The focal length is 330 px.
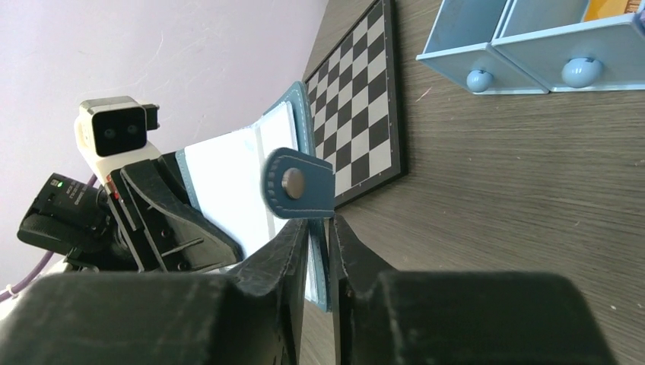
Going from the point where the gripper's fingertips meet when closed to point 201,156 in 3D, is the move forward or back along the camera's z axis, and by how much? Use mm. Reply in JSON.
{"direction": "forward", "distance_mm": 79}

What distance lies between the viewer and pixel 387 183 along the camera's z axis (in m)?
0.384

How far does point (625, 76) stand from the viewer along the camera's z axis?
0.643 feet

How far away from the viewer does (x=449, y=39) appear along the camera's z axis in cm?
28.3

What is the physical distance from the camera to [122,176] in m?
0.255

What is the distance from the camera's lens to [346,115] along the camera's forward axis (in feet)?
1.554

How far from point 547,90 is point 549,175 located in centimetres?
6.6

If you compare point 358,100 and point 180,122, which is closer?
point 358,100

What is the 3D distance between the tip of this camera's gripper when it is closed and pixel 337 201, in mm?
278

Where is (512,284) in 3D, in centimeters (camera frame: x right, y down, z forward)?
(1.9, 1.0, 3.3)

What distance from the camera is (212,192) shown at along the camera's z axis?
230mm

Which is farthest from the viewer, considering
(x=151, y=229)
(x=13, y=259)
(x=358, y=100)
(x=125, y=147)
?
(x=13, y=259)

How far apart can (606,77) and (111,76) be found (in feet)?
2.506

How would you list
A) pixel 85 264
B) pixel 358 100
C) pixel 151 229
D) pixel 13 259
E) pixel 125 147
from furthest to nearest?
pixel 13 259, pixel 358 100, pixel 85 264, pixel 125 147, pixel 151 229

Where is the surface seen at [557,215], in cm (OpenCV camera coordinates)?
(15.8, 2.2, 22.1)

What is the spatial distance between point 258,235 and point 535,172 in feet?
0.674

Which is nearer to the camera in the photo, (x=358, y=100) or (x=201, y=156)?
(x=201, y=156)

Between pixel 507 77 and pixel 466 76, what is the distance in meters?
0.034

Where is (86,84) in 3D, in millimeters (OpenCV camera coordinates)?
(-464, -194, 634)

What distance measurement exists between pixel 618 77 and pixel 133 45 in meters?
0.759

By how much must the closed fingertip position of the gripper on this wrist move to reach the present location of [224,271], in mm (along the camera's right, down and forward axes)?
(-71, 48, 92)

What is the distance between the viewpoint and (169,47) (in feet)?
2.253

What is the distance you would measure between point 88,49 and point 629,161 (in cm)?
80.9

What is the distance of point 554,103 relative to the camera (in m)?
0.244

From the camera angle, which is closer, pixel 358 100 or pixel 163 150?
pixel 358 100

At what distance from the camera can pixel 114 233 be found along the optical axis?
312mm

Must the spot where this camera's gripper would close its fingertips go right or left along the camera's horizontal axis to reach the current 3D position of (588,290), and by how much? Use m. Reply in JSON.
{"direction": "right", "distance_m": 0.162}
